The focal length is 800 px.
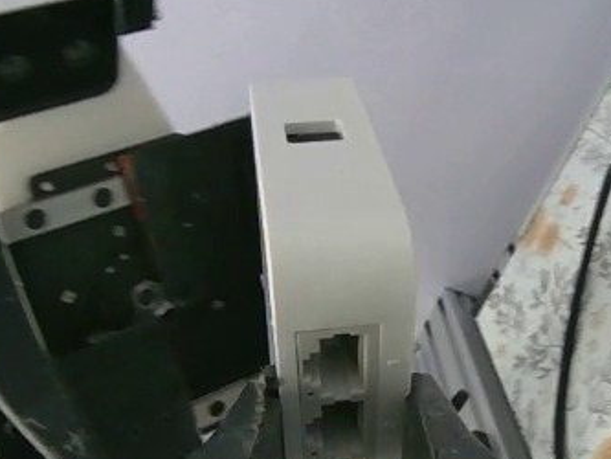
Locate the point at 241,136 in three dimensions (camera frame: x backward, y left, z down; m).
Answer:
(-0.247, 0.019, -0.028)

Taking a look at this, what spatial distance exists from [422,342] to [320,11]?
1.118 ft

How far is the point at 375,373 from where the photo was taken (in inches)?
5.09

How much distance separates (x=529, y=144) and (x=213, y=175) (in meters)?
0.541

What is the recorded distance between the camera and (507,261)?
730 mm

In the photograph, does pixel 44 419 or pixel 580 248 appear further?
pixel 580 248

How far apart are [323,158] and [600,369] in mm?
413

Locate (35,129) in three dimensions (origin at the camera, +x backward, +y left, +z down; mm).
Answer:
(-235, 77, -28)

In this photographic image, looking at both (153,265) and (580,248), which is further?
(580,248)

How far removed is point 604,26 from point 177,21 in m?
0.363

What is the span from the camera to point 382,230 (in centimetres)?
12.0

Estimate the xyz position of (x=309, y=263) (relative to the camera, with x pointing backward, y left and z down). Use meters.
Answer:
(-0.120, -0.001, 0.005)

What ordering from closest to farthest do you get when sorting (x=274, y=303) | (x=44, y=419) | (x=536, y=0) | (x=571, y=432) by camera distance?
(x=274, y=303)
(x=44, y=419)
(x=571, y=432)
(x=536, y=0)

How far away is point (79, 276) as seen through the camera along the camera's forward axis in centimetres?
23.3

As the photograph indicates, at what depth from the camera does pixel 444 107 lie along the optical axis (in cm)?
71.3

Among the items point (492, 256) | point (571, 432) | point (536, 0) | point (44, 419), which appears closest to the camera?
point (44, 419)

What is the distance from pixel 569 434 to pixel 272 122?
0.422 metres

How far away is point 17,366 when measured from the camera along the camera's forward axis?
0.203 meters

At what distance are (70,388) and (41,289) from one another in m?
0.034

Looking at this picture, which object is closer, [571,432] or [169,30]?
[571,432]

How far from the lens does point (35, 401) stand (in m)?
0.200

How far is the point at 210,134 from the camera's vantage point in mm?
243

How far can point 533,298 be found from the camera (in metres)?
0.614
